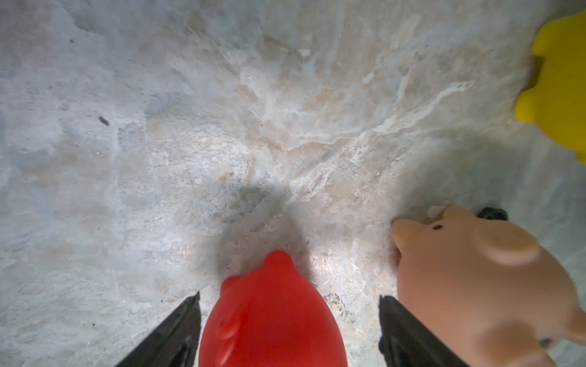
fingertips to the red pig near (272, 317): 0.045 meters
